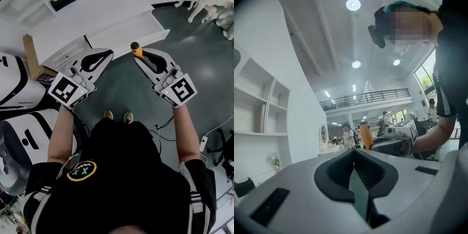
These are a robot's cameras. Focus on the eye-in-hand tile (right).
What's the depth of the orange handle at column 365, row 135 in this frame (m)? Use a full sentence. In camera coordinates, the orange handle at column 365, row 135 has a depth of 0.16 meters.
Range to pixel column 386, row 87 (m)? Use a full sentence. The depth of pixel column 386, row 87 is 4.88 meters.
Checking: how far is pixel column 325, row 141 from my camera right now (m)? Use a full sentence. Looking through the camera, pixel column 325, row 141 is about 2.33 meters away.
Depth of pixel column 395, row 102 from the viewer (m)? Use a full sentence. In this image, the depth of pixel column 395, row 102 is roughly 4.42 meters.
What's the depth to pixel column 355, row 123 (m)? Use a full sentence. From the lens, pixel column 355, row 123 is about 5.62 meters away.
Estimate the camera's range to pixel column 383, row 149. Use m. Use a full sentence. The camera sees pixel column 383, row 149 at a depth of 0.16 meters.
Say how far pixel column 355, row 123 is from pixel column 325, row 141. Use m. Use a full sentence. distance from pixel column 355, row 123 to pixel column 325, row 141 is roughly 3.55 meters
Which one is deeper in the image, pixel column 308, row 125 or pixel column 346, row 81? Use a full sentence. Between pixel column 308, row 125 and pixel column 346, row 81, the one that lies farther from the camera is pixel column 346, row 81.
